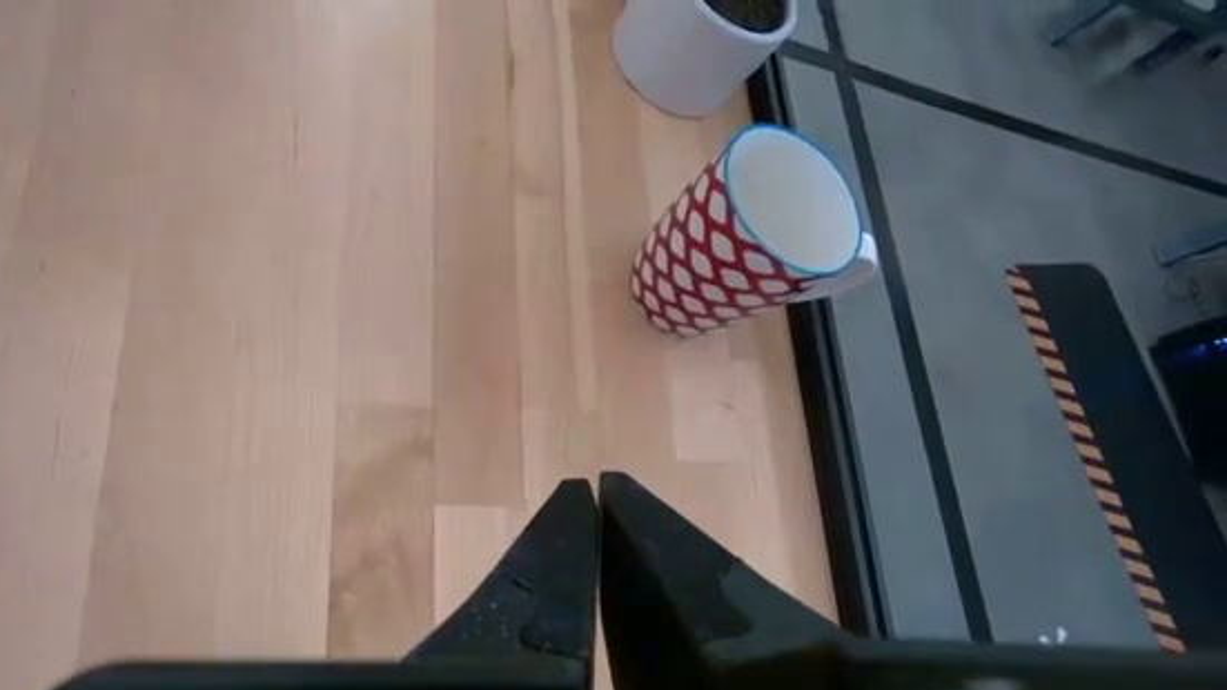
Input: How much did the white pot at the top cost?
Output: I can't tell from the photo.
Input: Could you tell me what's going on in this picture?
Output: A dark gripper points over a light wooden tabletop, where a red-and-white patterned mug and a white pot stand near the edge above a grey floor.
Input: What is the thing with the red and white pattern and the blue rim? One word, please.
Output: Mug
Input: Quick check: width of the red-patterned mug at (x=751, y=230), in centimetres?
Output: approximately 7.5 cm
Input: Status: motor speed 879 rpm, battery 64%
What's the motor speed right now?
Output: 879 rpm
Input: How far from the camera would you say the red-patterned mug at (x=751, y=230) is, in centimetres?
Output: approximately 33.8 cm
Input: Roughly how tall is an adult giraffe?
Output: About 5 metres
